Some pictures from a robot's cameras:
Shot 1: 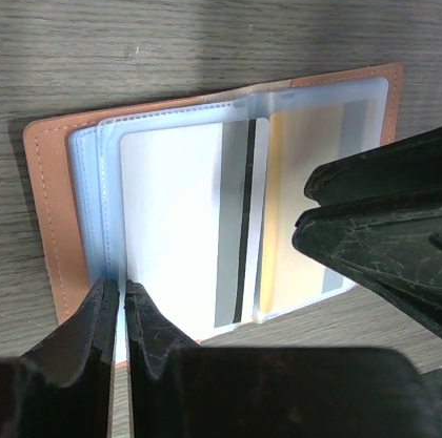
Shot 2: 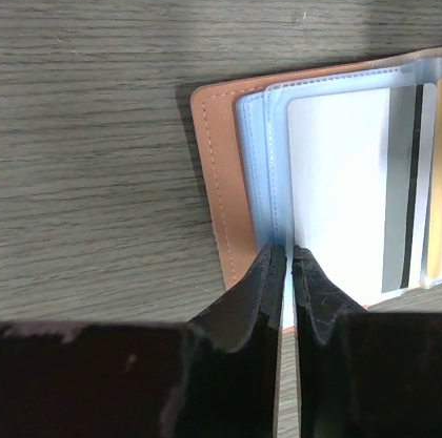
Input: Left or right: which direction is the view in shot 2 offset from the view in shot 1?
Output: Left.
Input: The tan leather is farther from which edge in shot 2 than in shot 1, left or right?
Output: Left.
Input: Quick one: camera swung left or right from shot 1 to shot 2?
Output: Left.
